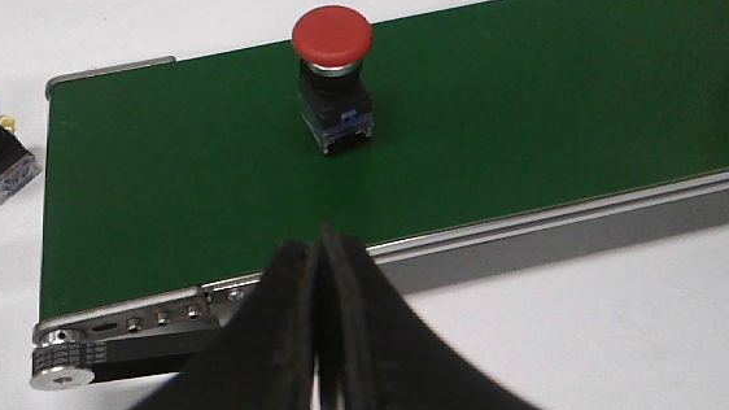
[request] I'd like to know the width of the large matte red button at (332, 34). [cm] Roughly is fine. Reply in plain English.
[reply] In reality, the large matte red button at (332, 34) is 4 cm wide.
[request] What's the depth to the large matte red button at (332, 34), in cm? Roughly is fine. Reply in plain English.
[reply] The depth of the large matte red button at (332, 34) is 29 cm.
